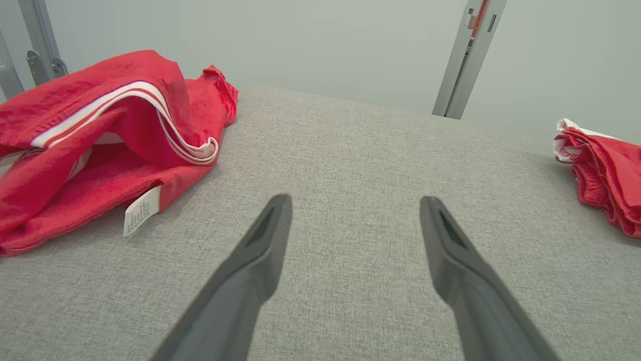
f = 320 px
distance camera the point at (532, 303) 212 millimeters.
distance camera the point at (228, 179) 287 millimeters.
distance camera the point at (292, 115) 408 millimeters.
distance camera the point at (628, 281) 231 millimeters.
